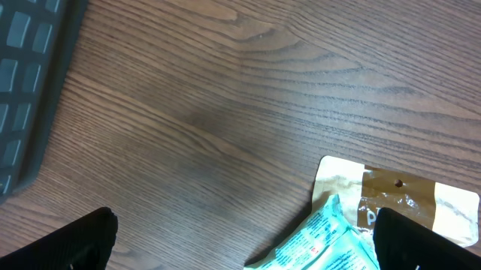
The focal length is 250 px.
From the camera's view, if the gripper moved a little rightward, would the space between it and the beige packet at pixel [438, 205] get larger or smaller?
smaller
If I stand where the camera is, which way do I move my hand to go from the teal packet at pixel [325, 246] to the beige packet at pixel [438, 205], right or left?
right
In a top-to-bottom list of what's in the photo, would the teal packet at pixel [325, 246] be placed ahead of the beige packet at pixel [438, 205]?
no
